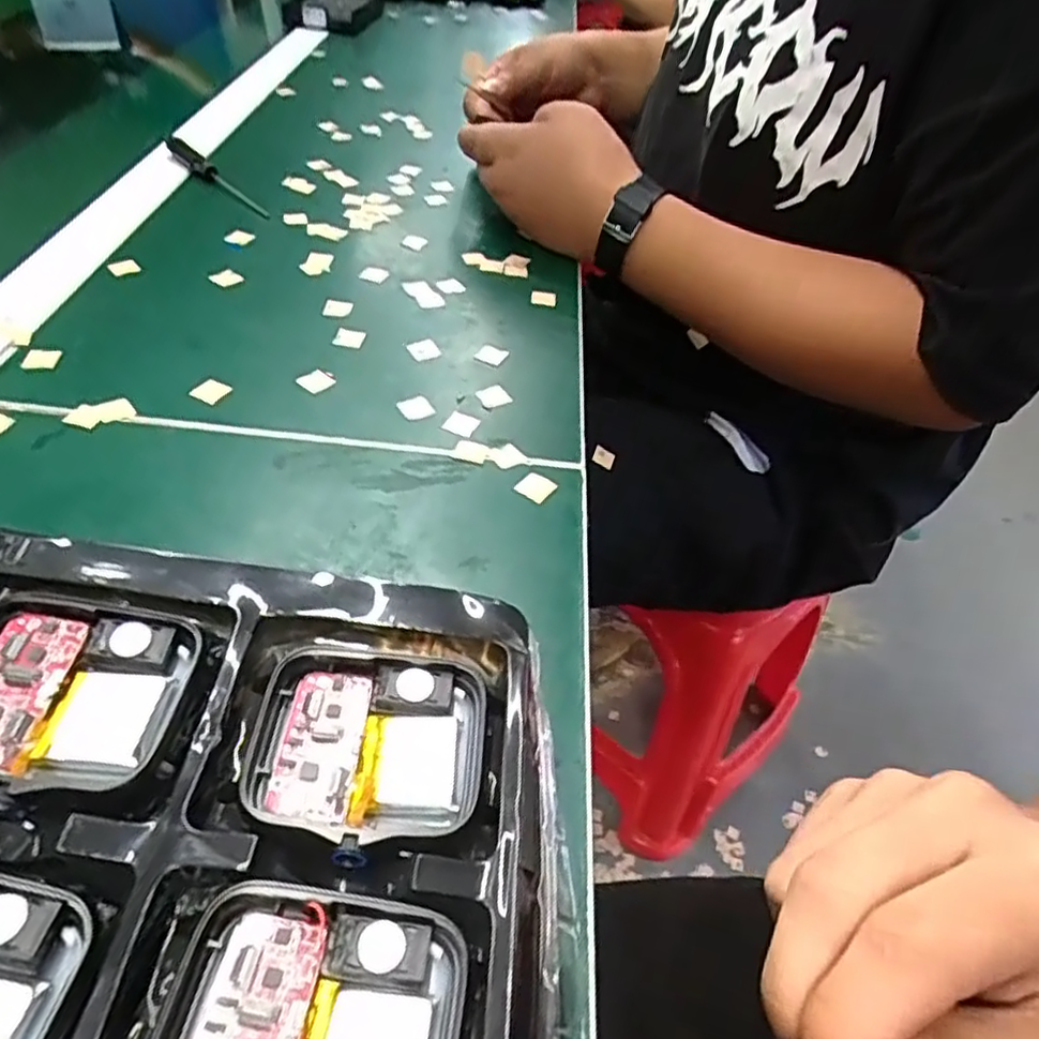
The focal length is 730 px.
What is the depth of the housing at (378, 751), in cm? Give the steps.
Edges: (241, 761), (481, 761)
True size across the line of sight: about 4.5 cm
Size in pixels = 481 - 241 = 240 px
Depth = focal length * true size / size in pixels = 730 * 4.5 / 240 = 13.7 cm
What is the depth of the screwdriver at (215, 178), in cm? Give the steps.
Edges: (164, 139), (268, 219)
True size across the line of sight: about 9.7 cm
Size in pixels = sqrt((268 - 164)^2 + (219 - 139)^2) = 131 px
Depth = focal length * true size / size in pixels = 730 * 9.7 / 131 = 54.1 cm
